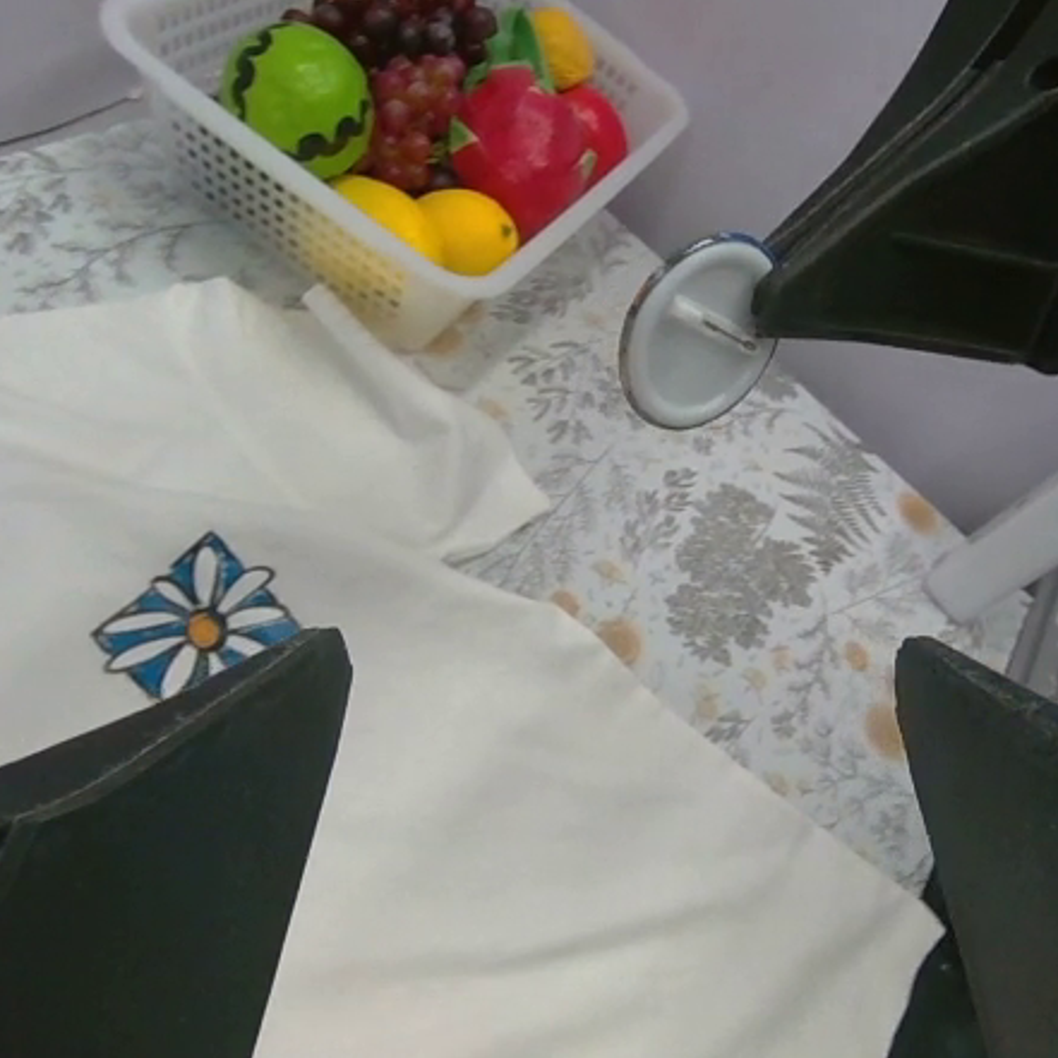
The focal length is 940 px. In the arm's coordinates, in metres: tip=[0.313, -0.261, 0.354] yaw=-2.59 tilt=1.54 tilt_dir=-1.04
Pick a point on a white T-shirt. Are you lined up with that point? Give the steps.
White T-shirt: pixel (562, 912)
Spot straight below the gripper: (267, 1022)
Error right in the picture ≈ 0.128 m
Error up in the picture ≈ 0.061 m
Picture right, in the arm's axes = (cos(yaw), sin(yaw)) = (cos(-2.59), sin(-2.59)) = (-0.852, -0.524)
Picture up, in the arm's axes = (-sin(yaw), cos(yaw)) = (0.524, -0.852)
Move = error right · picture right + error up · picture up = 0.128 · (-0.852, -0.524) + 0.061 · (0.524, -0.852) = (-0.077, -0.119) m
New position = tip + move = (0.313, -0.261) + (-0.077, -0.119) = (0.236, -0.380) m
Length of the move = √((-0.077)² + (-0.119)²) = 0.142 m
Lined up (within 0.02 m)? 0.142 ≥ 0.02, so no
